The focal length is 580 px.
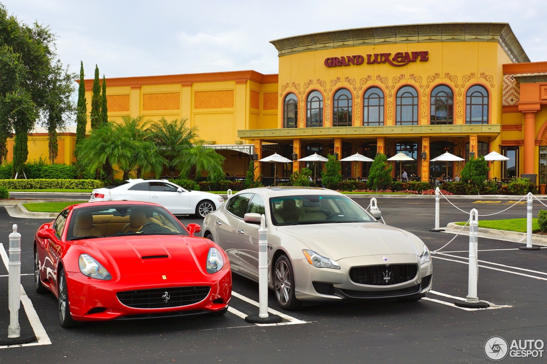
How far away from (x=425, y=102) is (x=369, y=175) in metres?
8.85

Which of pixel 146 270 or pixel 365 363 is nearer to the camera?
pixel 365 363

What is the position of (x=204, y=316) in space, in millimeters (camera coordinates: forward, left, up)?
(6770, 808, -1566)

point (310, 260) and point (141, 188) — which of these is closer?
point (310, 260)

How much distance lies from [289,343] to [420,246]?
8.39 feet

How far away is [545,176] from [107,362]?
135ft

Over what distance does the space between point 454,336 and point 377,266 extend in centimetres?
124

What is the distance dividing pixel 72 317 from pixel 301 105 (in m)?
40.5

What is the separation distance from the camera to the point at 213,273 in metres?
6.40

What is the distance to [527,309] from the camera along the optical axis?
716 cm

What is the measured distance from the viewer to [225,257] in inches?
266

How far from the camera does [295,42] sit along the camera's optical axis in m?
45.6

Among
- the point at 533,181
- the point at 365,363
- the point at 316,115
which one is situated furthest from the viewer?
the point at 316,115

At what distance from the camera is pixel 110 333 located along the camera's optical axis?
607cm

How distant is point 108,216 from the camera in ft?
25.2

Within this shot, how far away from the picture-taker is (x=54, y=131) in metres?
30.4

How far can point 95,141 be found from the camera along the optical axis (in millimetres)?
39688

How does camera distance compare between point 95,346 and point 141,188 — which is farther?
point 141,188

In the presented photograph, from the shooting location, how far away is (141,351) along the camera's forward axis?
17.8 feet

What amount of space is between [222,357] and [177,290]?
1100mm

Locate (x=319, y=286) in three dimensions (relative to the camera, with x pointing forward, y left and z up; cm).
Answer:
(681, -53, -123)

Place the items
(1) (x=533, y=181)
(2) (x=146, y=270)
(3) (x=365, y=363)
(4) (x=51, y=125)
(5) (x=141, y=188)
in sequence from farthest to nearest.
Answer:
1. (1) (x=533, y=181)
2. (4) (x=51, y=125)
3. (5) (x=141, y=188)
4. (2) (x=146, y=270)
5. (3) (x=365, y=363)

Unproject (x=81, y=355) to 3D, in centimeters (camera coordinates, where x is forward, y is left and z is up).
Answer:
(527, 173, -157)
